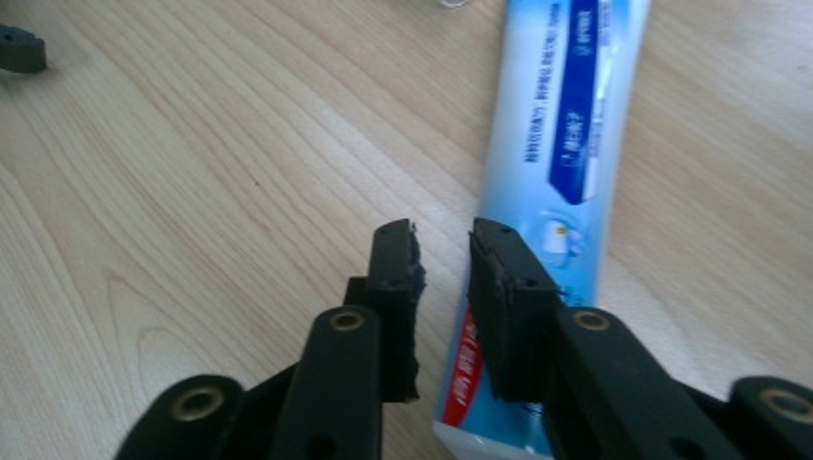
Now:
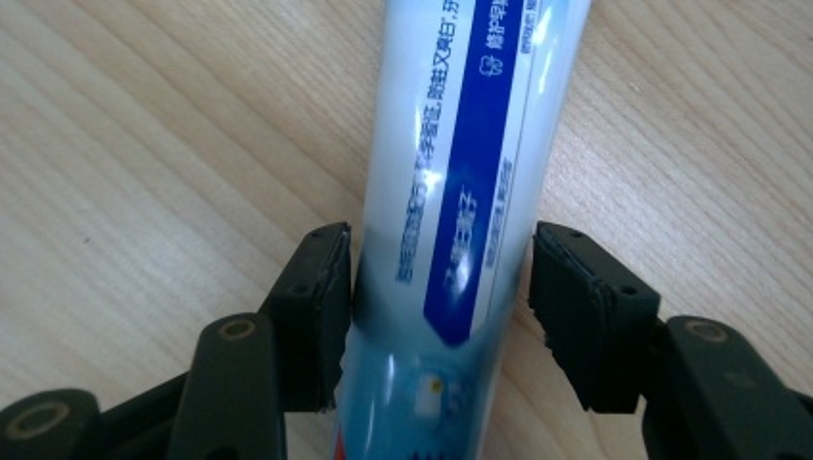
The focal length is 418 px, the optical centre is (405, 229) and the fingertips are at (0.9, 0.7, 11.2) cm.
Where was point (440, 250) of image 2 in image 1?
[558, 143]
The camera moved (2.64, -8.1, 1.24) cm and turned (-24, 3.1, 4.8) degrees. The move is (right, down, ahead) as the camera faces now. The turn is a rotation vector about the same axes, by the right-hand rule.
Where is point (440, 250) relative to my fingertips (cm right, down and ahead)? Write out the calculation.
In image 1: (558, 143)
Lens distortion: small
Without the rotation = (558, 143) rotated by (24, -3.1, -4.8) degrees = (544, -82)
Shift in y = -82 − 250 = -332 px
Pixels from centre = -82 − 229 = -311 px
Depth = (focal length × move down − pixels from centre × move ahead) / shift = (418 × (-8.1) − (-311) × 1.24) / (-332) = (-3385.8 − (-385.64)) / (-332) = -3000.16 / (-332) = 9.0 cm
Right of the camera = (x − centre x) × depth / focal length = (440 − 405) × 9.0 / 418 = 0.8 cm
Down from the camera = (y − centre y) × depth / focal length = (250 − 229) × 9.0 / 418 = 0.5 cm
From the fingertips = (right, down, depth) − fingertips = (0.8, 0.5, 9.0) − (0.9, 0.7, 11.2) = (-0.1, -0.2, -2.2) cm
Between the fingers? yes
